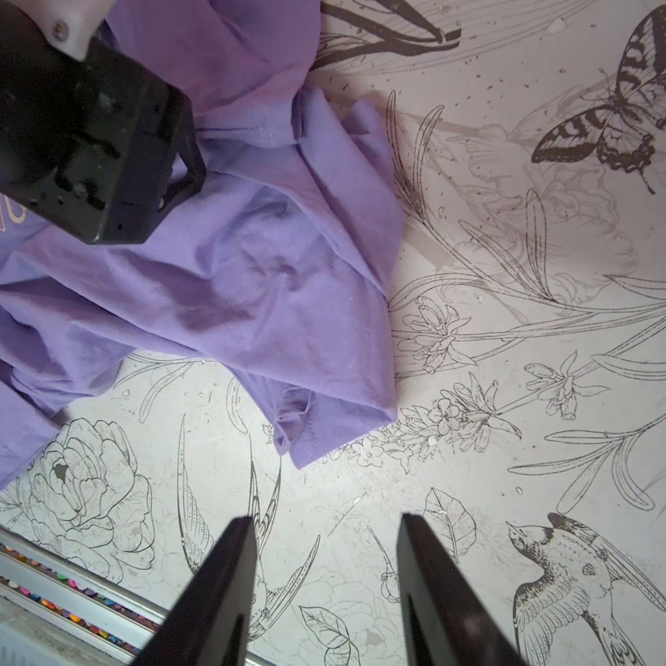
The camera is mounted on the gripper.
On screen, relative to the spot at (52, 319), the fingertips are lower.
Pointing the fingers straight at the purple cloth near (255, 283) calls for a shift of 4.7 centimetres left and 0.5 centimetres up.
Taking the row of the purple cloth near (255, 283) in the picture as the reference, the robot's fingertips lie below it.
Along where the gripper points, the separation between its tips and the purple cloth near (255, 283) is 16.2 centimetres.
